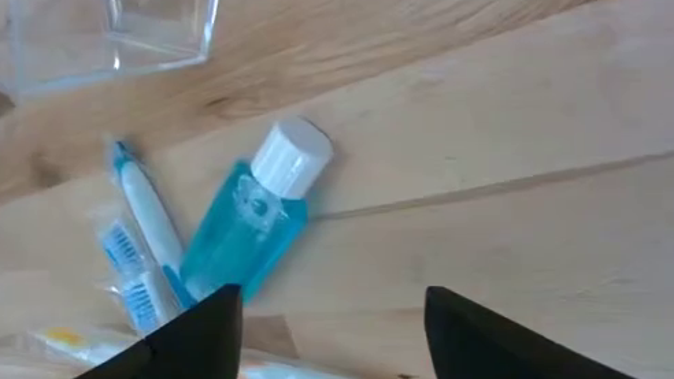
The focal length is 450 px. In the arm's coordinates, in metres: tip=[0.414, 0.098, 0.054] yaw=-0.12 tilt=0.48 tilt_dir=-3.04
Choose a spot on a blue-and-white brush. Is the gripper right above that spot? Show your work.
Blue-and-white brush: pixel (151, 216)
Spot straight below the gripper: (402, 207)
Error right in the image ≈ -0.113 m
Error up in the image ≈ -0.024 m
Image right, in the arm's axes = (cos(yaw), sin(yaw)) = (cos(-0.12), sin(-0.12)) = (0.993, -0.120)
Image up, in the arm's axes = (-sin(yaw), cos(yaw)) = (0.120, 0.993)
Move = error right · image right + error up · image up = -0.113 · (0.993, -0.120) + (-0.024) · (0.120, 0.993) = (-0.115, -0.010) m
New position = tip + move = (0.414, 0.098) + (-0.115, -0.010) = (0.299, 0.088) m
Distance to move = √((-0.115)² + (-0.010)²) = 0.115 m
Lined up (within 0.02 m)? 0.115 ≥ 0.02, so no
